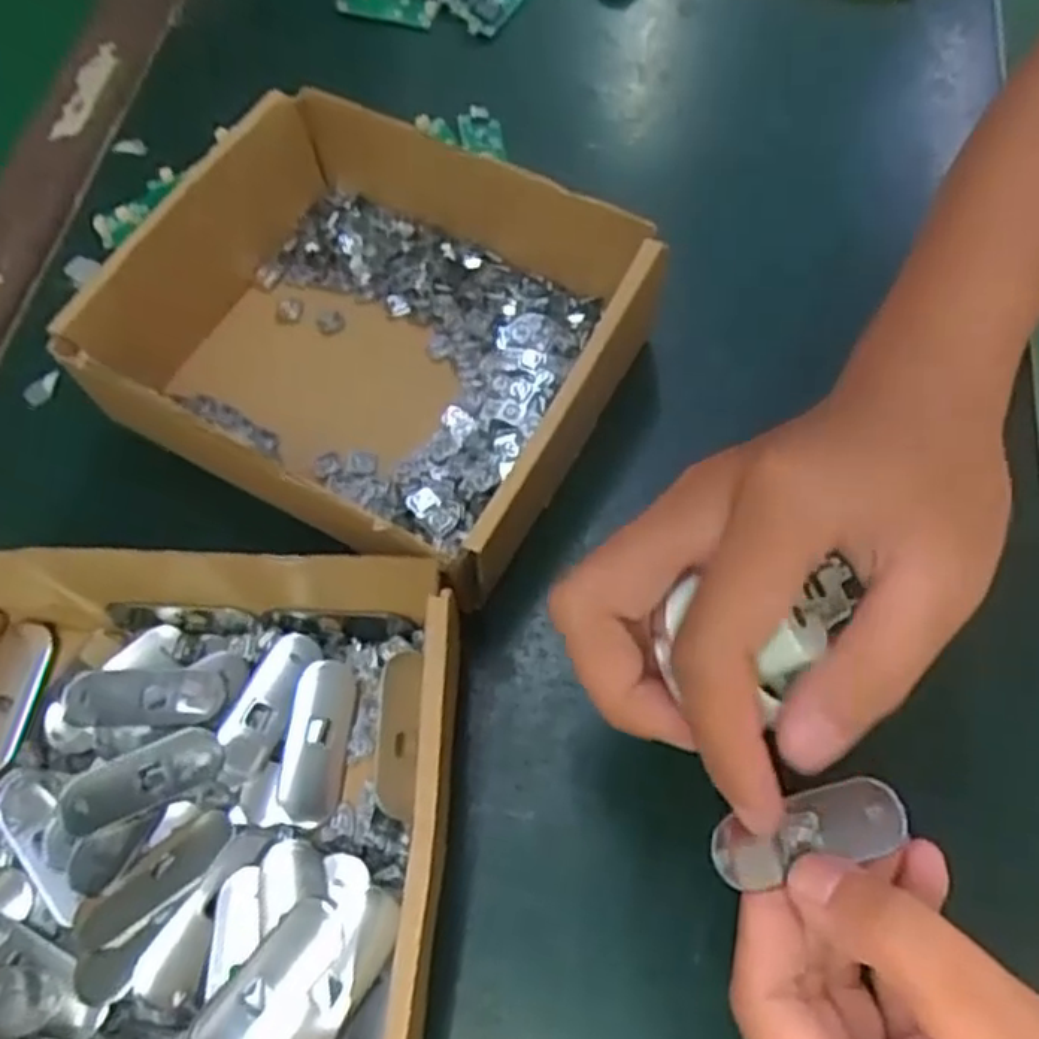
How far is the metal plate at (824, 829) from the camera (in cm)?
22.2
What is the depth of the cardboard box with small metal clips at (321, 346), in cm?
33.0
